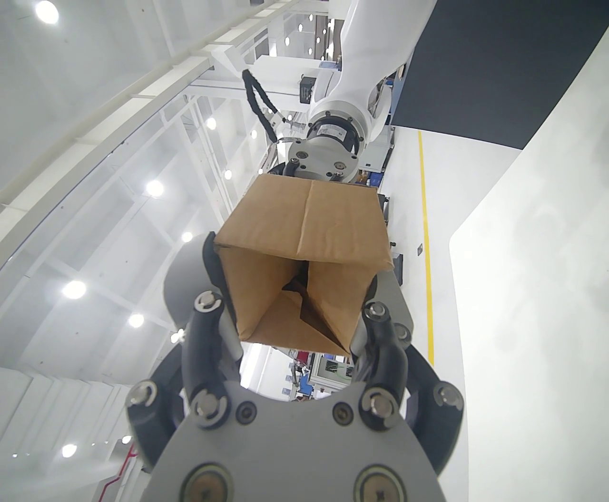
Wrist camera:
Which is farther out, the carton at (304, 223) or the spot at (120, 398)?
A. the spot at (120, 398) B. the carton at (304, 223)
A.
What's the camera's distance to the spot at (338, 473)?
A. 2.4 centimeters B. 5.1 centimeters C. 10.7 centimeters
B.
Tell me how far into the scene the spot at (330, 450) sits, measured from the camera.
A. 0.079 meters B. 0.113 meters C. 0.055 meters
C.
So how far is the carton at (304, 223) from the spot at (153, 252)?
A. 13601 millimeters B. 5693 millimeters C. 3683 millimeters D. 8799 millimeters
B.
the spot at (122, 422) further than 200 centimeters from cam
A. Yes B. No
A.
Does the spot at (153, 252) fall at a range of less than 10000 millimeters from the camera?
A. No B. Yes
B.
